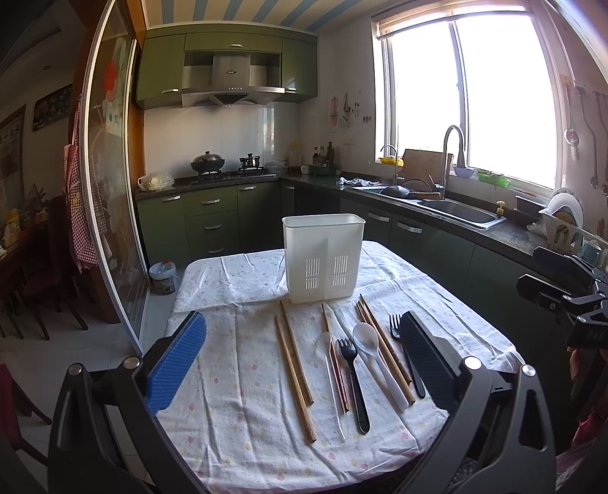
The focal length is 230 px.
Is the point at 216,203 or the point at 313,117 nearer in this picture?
the point at 216,203

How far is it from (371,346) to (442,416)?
0.529 ft

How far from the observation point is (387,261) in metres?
0.615

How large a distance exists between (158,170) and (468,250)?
99.14 inches

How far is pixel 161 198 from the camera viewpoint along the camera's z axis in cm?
160.4

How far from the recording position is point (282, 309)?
430 mm

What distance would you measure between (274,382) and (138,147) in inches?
92.73

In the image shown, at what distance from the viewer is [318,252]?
1.348ft

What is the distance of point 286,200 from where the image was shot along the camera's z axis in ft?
6.510

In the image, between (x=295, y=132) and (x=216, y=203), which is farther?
(x=295, y=132)

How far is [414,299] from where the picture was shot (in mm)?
449

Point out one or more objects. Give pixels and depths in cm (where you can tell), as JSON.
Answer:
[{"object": "white spoon", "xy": [373, 352], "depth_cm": 31.7}, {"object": "floral white cloth", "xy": [235, 372], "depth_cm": 28.9}, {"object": "clear spoon", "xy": [328, 372]}, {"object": "glass sliding door", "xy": [110, 212]}, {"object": "white two-compartment utensil holder", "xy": [323, 258], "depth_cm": 41.8}]

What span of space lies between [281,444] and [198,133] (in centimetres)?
251.1

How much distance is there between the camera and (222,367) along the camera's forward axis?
295 millimetres

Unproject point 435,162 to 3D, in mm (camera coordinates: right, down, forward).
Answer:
(817, -529, 1198)

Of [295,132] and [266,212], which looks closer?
[266,212]

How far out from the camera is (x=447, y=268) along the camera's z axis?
750 millimetres

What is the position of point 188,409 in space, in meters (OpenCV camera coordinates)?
(-0.145, 0.204, 0.220)
